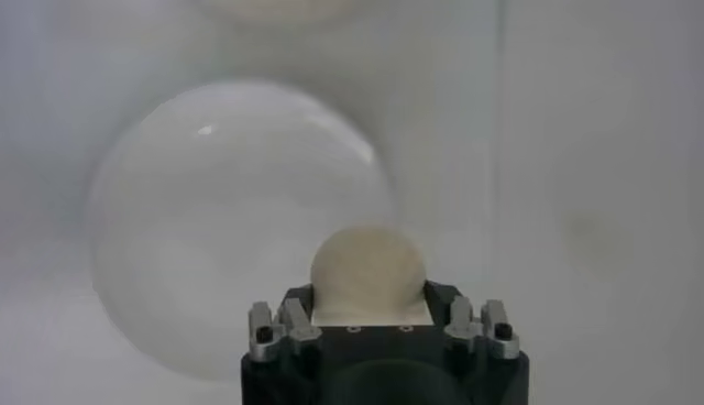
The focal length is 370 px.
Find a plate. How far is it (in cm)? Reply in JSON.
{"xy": [221, 210], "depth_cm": 38.6}
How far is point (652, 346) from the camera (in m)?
0.605
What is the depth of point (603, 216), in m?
0.552
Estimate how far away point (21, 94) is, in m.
0.328
